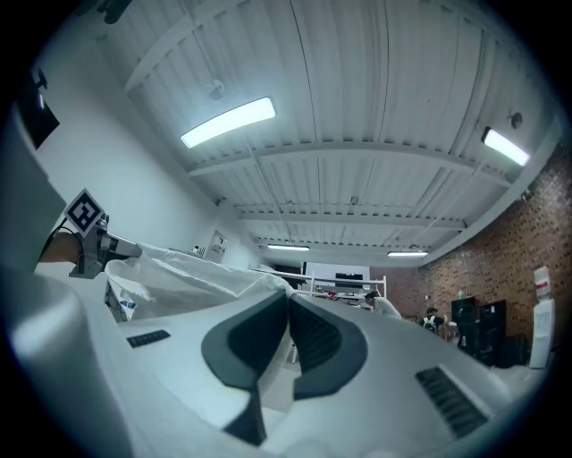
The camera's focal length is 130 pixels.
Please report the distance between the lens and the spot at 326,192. 213.8 centimeters.
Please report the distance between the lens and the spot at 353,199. 215.1 centimeters.
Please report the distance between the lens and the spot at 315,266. 533.2 centimeters.
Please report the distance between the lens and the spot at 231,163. 167.3 centimeters.
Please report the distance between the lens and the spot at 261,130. 139.2 centimeters.
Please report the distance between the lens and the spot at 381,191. 184.8 centimeters.
